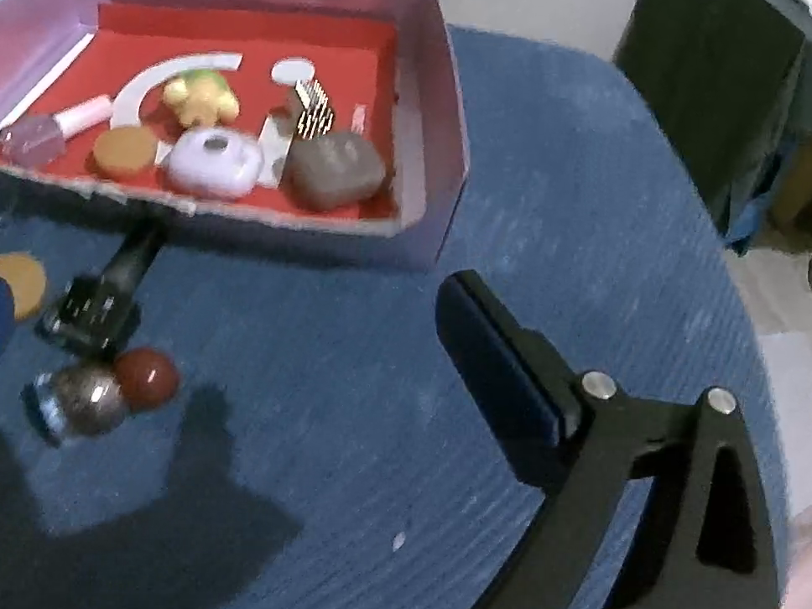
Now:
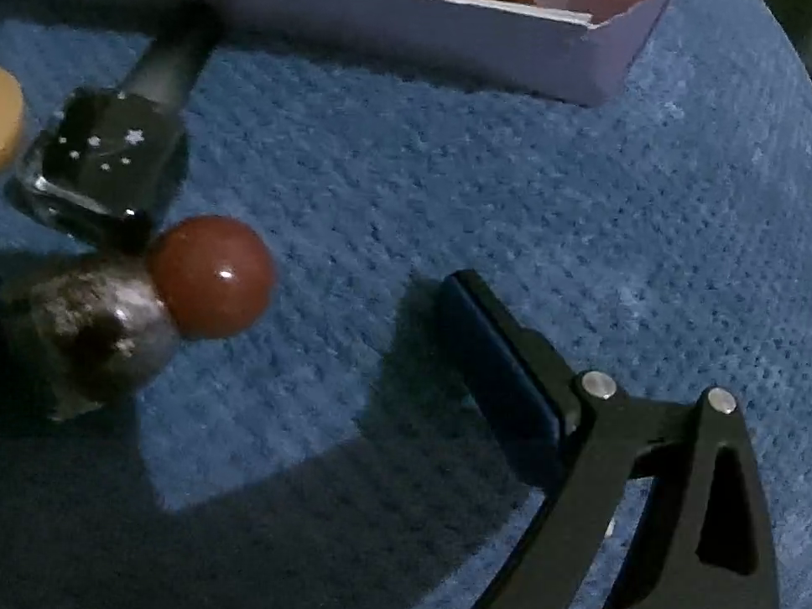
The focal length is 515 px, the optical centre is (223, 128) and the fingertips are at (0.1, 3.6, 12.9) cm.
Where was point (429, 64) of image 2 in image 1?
[299, 254]
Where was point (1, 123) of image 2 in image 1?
[33, 292]
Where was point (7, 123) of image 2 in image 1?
[37, 292]
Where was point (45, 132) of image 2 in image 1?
[60, 298]
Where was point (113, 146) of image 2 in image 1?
[97, 307]
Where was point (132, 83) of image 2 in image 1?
[109, 271]
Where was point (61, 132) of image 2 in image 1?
[68, 299]
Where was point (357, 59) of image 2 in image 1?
[250, 252]
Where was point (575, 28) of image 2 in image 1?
[382, 237]
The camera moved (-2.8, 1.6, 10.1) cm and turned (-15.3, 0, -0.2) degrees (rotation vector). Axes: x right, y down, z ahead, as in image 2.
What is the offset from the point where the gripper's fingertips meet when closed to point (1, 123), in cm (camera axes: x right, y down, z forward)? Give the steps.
Match in image 1: (33, 292)
Lens distortion: too large to triangulate
Depth by eye ≈ 12.8 cm
Right of the camera ≈ -5.9 cm
Down from the camera ≈ -0.1 cm
From the fingertips = (right, down, depth) - fingertips = (-5.9, -0.1, 12.8) - (0.1, 3.6, 12.9) = (-6.0, -3.7, -0.1) cm
Between the fingers? no
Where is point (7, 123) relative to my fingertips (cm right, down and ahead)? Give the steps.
Match in image 1: (37, 292)
Lens distortion: too large to triangulate
Depth by eye ≈ 12.8 cm
Right of the camera ≈ -5.7 cm
Down from the camera ≈ -0.1 cm
From the fingertips = (right, down, depth) - fingertips = (-5.7, -0.1, 12.8) - (0.1, 3.6, 12.9) = (-5.8, -3.7, -0.1) cm
Between the fingers? no
